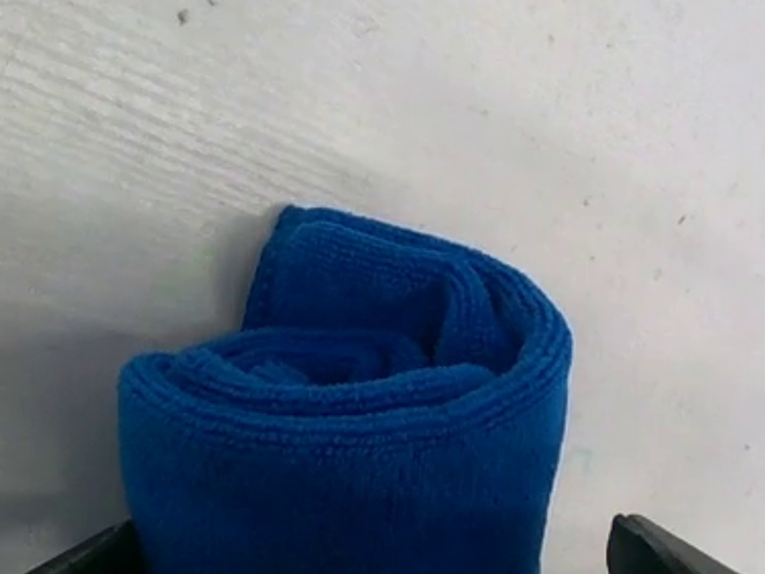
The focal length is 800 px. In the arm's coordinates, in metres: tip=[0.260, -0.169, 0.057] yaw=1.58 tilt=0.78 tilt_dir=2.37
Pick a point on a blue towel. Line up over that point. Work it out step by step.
Blue towel: pixel (340, 465)
Where the gripper would land: (380, 532)
Offset right in the picture ≈ -0.019 m
Offset up in the picture ≈ 0.025 m
Picture right, in the arm's axes = (cos(yaw), sin(yaw)) = (cos(1.58), sin(1.58)) = (-0.009, 1.000)
Picture up, in the arm's axes = (-sin(yaw), cos(yaw)) = (-1.000, -0.009)
Move = offset right · picture right + offset up · picture up = -0.019 · (-0.009, 1.000) + 0.025 · (-1.000, -0.009) = (-0.025, -0.019) m
New position = tip + move = (0.260, -0.169) + (-0.025, -0.019) = (0.235, -0.188) m
Length of the move = √((-0.025)² + (-0.019)²) = 0.031 m
Lined up before the move (within 0.02 m)? 0.031 ≥ 0.02, so no
